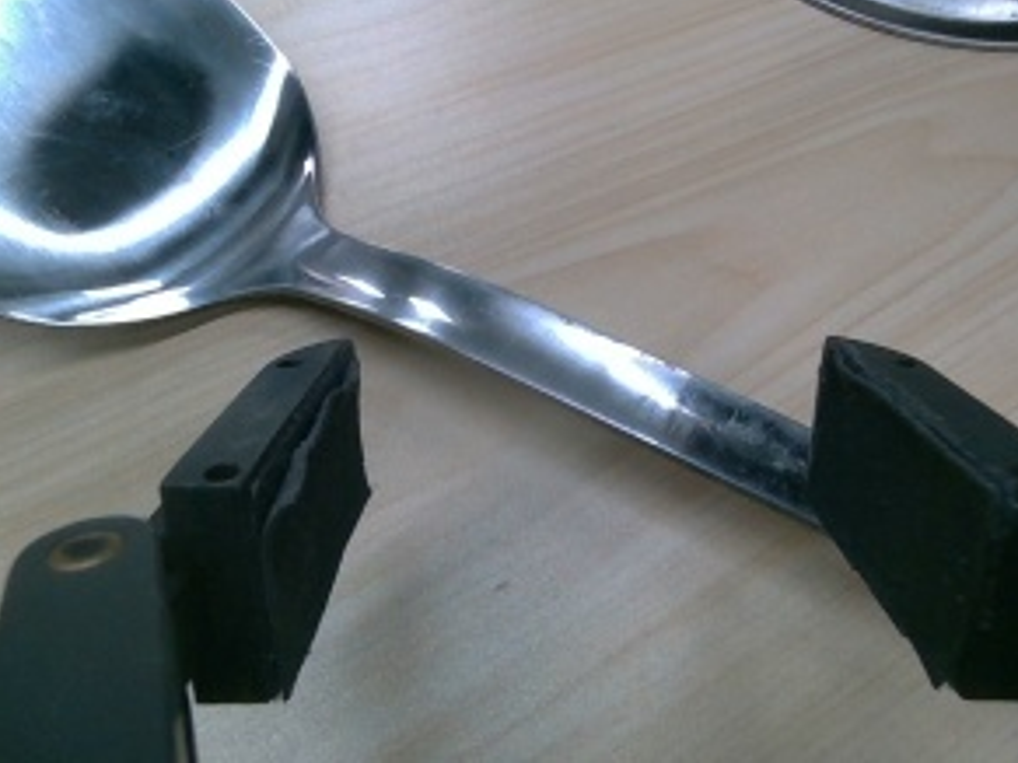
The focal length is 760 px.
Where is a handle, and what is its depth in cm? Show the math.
Location: (676, 411)
Endpoints: (554, 397), (586, 327)
Size in pixels = √((586 - 554)² + (397 - 327)²) = 77 px
Real size ≈ 1.5 cm
Depth = focal length × real size / size in pixels = 760 × 1.5 / 77 = 14.8 cm
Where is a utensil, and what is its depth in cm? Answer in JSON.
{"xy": [47, 141], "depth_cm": 16.2}
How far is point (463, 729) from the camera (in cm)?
11.9
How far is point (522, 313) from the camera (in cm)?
14.8
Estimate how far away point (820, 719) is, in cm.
12.0
